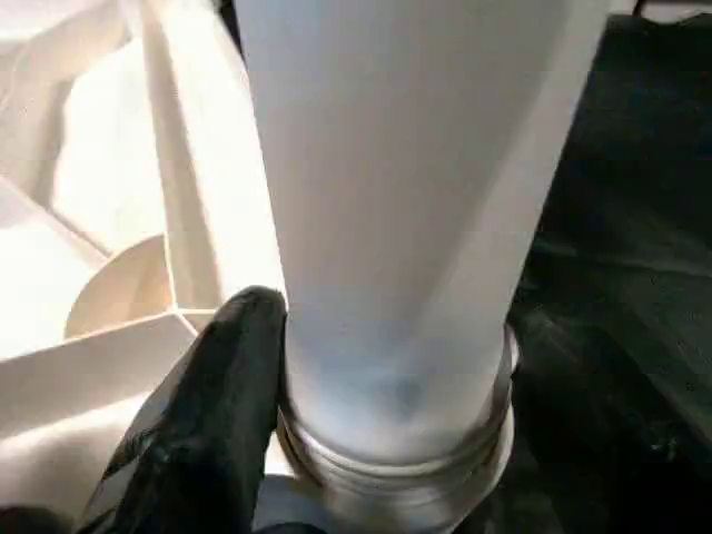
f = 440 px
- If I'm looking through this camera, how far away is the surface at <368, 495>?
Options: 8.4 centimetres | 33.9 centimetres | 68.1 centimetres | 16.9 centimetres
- 8.4 centimetres
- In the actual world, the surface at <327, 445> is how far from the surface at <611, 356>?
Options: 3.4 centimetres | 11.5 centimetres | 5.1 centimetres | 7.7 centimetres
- 5.1 centimetres
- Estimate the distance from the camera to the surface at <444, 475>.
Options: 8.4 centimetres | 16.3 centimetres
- 8.4 centimetres
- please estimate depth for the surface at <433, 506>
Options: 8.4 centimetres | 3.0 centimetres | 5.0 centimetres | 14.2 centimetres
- 8.4 centimetres
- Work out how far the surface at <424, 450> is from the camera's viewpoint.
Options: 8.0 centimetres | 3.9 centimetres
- 8.0 centimetres
